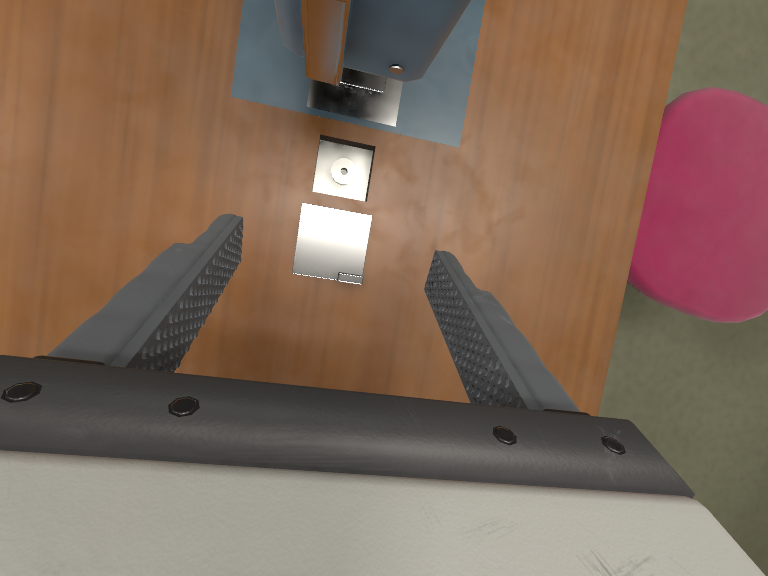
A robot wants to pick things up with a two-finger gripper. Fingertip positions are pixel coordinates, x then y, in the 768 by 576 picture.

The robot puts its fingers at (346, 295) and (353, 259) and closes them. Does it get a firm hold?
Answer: Yes

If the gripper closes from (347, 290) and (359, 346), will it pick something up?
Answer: No

